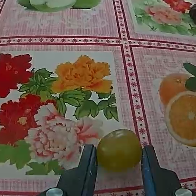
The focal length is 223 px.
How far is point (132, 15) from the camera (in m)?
0.21
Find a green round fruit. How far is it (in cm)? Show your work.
Pixel: (119, 149)
Endpoints: (114, 130), (123, 171)
Size in pixels = √((123 − 114)² + (171 − 130)²) = 42 px
Actual size ≈ 2.3 cm
Depth = focal length × actual size / size in pixels = 223 × 2.3 / 42 = 12.2 cm
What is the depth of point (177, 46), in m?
0.20
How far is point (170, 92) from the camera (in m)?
0.17
